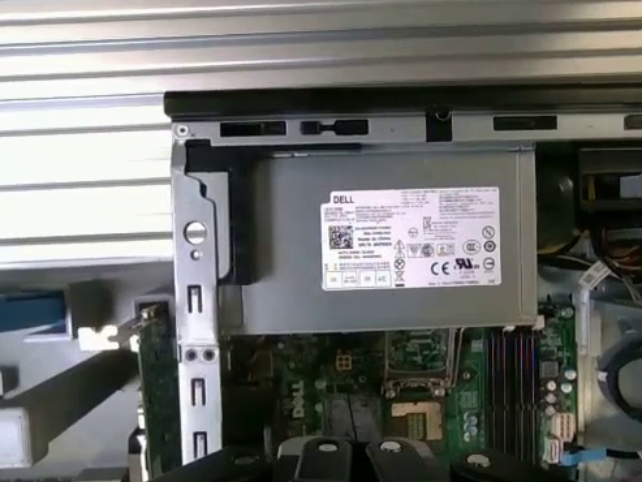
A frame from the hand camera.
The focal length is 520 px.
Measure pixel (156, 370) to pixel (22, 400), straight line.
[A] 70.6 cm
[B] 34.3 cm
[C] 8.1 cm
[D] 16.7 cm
C
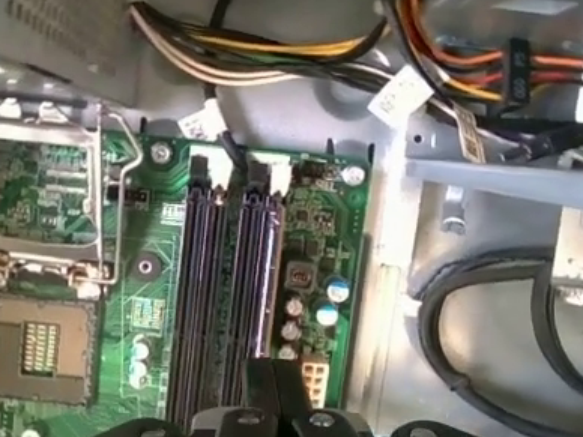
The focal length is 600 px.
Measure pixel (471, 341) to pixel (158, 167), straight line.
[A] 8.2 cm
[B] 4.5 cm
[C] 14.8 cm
C
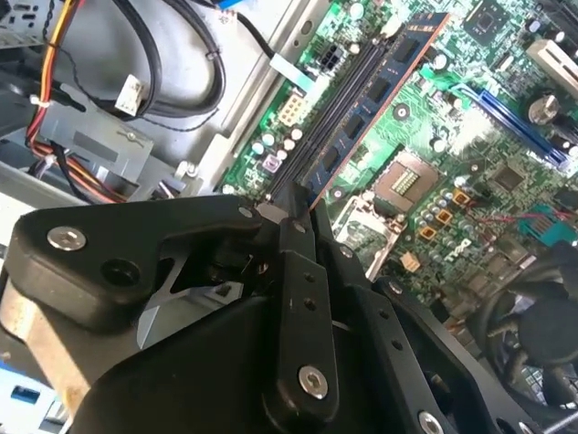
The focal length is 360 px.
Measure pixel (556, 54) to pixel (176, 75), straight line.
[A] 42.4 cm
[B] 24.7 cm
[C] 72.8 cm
B
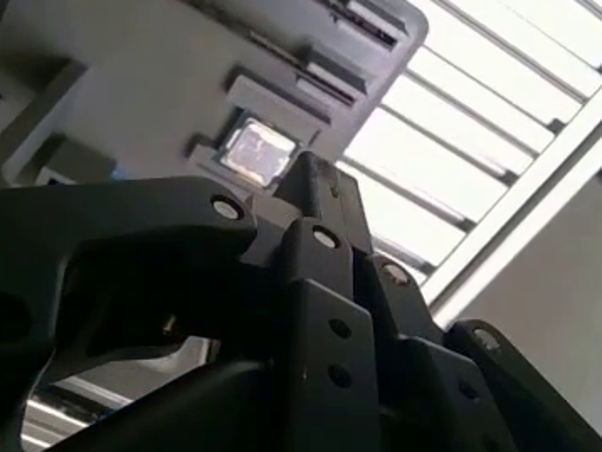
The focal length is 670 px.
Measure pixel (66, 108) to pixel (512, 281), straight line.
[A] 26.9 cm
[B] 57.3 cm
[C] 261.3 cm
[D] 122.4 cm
D
